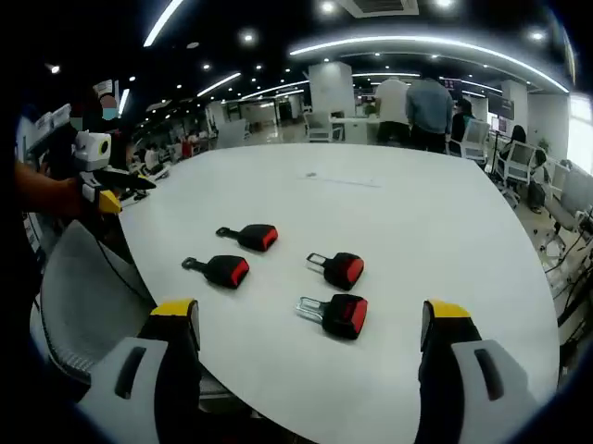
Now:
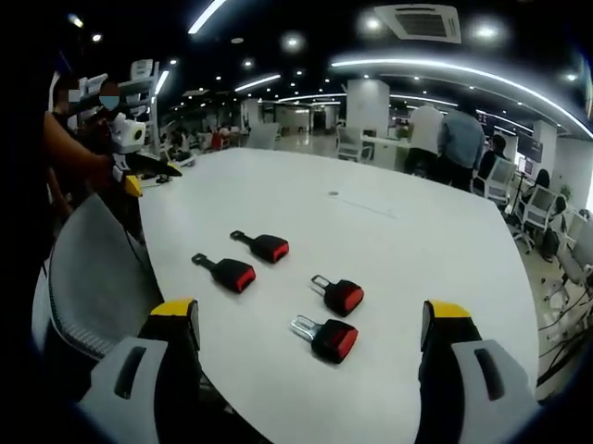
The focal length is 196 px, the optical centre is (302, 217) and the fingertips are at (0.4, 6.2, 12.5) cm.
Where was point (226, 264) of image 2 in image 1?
[217, 261]
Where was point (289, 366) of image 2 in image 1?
[303, 352]
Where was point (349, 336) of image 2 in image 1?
[359, 307]
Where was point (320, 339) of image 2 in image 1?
[329, 316]
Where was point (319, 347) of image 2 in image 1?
[331, 326]
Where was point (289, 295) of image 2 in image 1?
[287, 279]
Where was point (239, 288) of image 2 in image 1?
[235, 282]
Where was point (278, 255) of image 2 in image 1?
[268, 242]
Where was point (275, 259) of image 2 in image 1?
[266, 247]
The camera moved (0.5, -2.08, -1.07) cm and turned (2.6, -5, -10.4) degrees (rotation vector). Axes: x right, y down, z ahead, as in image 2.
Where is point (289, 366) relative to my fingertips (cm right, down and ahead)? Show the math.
Match in image 1: (303, 352)
Lens distortion: too large to triangulate
Depth ≈ 18.6 cm
Right of the camera ≈ -1.6 cm
Down from the camera ≈ 18.2 cm
Offset = (right, down, depth) - fingertips = (-1.6, 18.2, 18.6) - (0.4, 6.2, 12.5) = (-2.0, 12.0, 6.1) cm
Would closing now pinch that exact spot? no
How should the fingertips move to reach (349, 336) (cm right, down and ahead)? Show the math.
Match in image 1: (359, 307)
Lens distortion: too large to triangulate
Depth ≈ 20.1 cm
Right of the camera ≈ 5.7 cm
Down from the camera ≈ 14.5 cm
Offset = (right, down, depth) - fingertips = (5.7, 14.5, 20.1) - (0.4, 6.2, 12.5) = (5.3, 8.3, 7.6) cm
Would closing now pinch that exact spot? no
